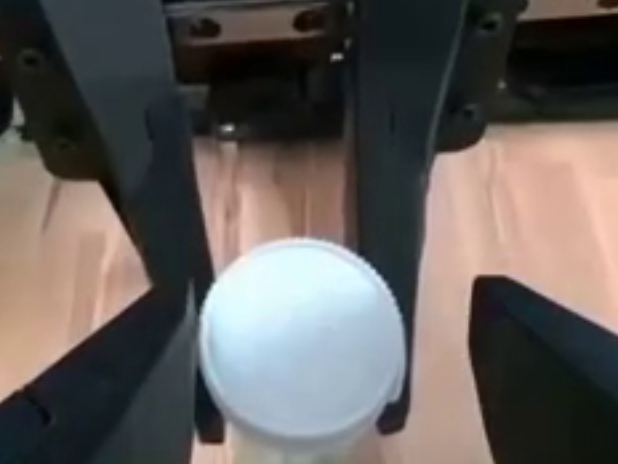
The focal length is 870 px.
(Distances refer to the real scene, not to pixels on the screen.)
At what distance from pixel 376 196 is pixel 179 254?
0.033 metres

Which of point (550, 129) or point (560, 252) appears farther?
point (550, 129)

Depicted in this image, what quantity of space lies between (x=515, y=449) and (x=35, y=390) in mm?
51

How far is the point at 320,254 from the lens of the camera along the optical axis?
11.3cm

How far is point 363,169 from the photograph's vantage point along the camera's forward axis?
0.139 metres

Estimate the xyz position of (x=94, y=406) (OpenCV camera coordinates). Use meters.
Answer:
(-0.018, 0.014, 0.071)

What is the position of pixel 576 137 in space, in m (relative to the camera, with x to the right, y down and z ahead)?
(0.185, -0.066, 0.604)

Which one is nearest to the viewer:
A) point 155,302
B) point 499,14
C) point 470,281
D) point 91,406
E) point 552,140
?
point 91,406

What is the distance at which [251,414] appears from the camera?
0.106 m

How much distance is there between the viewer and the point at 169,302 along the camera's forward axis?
3.81 inches

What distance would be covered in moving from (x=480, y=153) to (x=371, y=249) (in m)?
0.473

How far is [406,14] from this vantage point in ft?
0.460

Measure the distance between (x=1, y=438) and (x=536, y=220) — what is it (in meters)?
0.523

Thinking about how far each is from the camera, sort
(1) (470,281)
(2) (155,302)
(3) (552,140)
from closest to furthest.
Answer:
1. (2) (155,302)
2. (1) (470,281)
3. (3) (552,140)

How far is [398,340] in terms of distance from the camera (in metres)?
0.110

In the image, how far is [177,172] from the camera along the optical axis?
137 millimetres

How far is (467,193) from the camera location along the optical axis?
0.574 meters

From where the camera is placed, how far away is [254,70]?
0.547ft

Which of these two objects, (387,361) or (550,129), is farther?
(550,129)

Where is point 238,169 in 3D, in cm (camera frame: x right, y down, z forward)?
(-4.9, -4.4, 59.2)

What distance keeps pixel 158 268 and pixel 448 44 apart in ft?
0.195

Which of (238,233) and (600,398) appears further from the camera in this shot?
(238,233)

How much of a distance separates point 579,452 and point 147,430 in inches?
1.52
